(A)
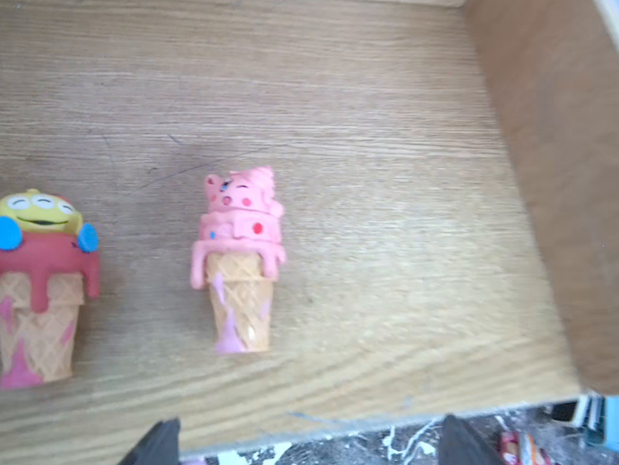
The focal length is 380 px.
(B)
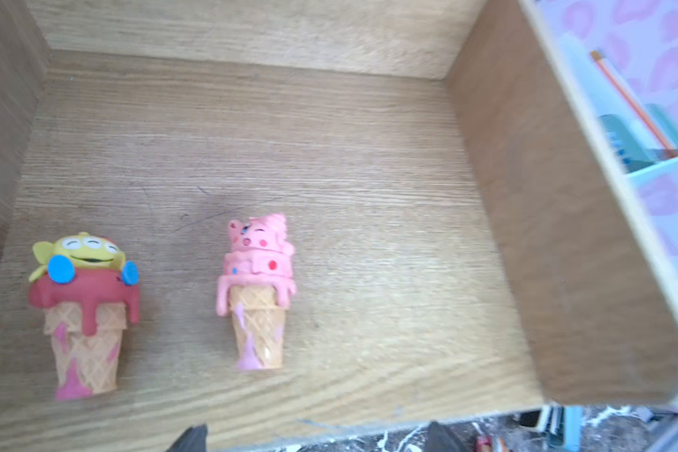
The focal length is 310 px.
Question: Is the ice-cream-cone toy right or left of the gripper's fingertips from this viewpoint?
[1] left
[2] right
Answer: 1

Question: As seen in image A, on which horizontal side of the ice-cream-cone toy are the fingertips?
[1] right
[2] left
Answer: 1

